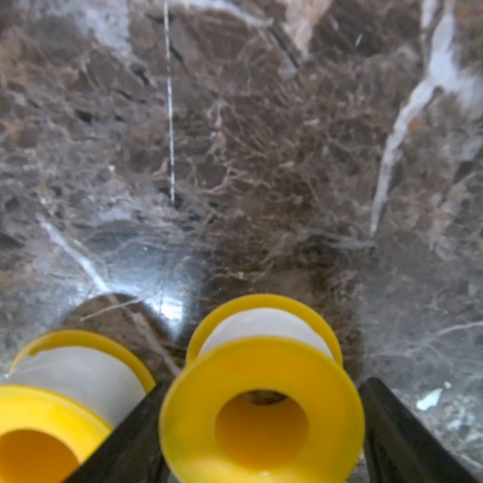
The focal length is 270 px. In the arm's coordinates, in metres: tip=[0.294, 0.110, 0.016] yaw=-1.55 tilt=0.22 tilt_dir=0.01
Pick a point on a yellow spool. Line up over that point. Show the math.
Yellow spool: at (201, 420)
Going straight down, the gripper lands at: (269, 378)
Offset right in the picture ≈ -0.017 m
Offset up in the picture ≈ 0.014 m, after correcting for the viewing angle (in raw pixels, the point is below the landing spot)
Picture right, in the arm's axes = (cos(yaw), sin(yaw)) = (cos(-1.55), sin(-1.55)) = (0.021, -1.000)
Picture up, in the arm's axes = (-sin(yaw), cos(yaw)) = (1.000, 0.021)
Move = offset right * picture right + offset up * picture up = -0.017 * (0.021, -1.000) + 0.014 * (1.000, 0.021) = (0.014, 0.017) m
Goal = tip + move = (0.294, 0.110) + (0.014, 0.017) = (0.308, 0.127) m
Distance to move = sqrt(0.014^2 + 0.017^2) = 0.022 m
Lined up before the move (within 0.02 m)? 0.022 >= 0.02, so no
